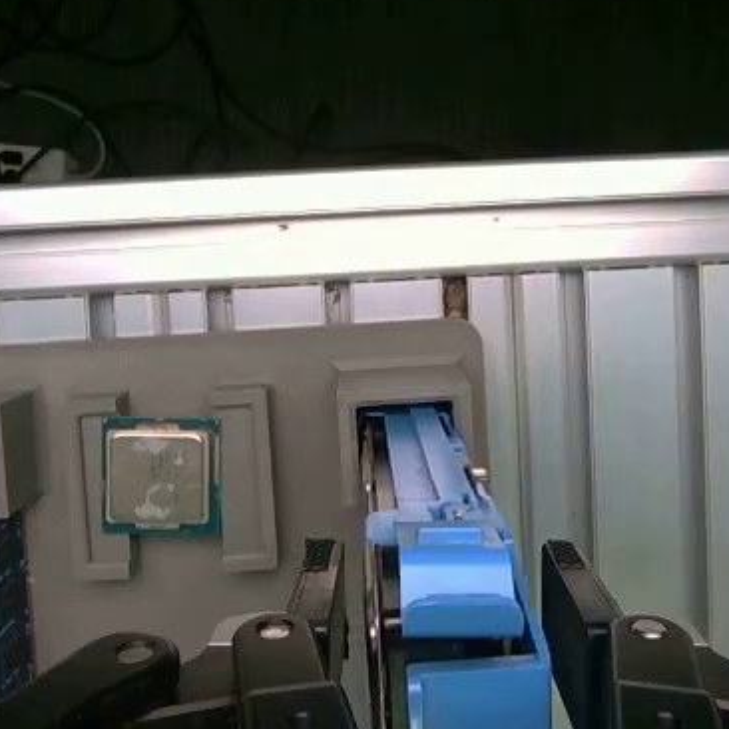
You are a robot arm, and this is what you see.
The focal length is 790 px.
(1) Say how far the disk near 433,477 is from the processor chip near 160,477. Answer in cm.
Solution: approx. 12.3 cm
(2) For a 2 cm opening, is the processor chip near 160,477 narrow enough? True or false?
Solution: false
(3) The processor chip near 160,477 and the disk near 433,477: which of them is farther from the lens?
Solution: the processor chip
